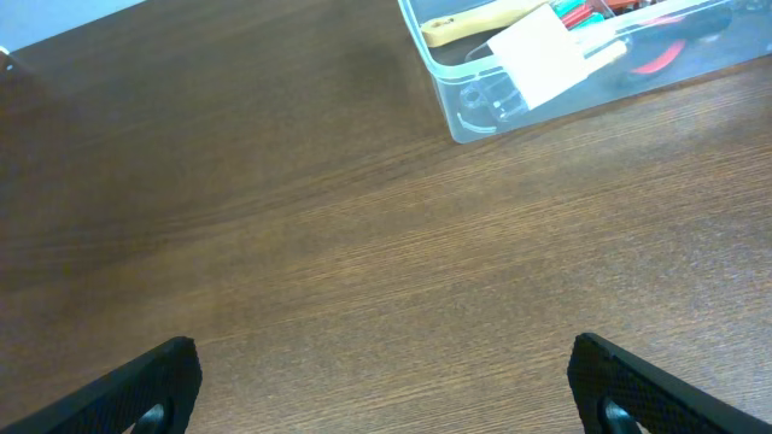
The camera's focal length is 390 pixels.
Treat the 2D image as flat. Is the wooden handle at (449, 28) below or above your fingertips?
above
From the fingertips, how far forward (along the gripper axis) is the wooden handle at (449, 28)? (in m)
0.333
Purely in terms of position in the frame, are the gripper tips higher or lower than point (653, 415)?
higher
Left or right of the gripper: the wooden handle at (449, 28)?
right
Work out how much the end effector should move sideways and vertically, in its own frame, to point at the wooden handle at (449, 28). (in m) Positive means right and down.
(0.057, -0.071)
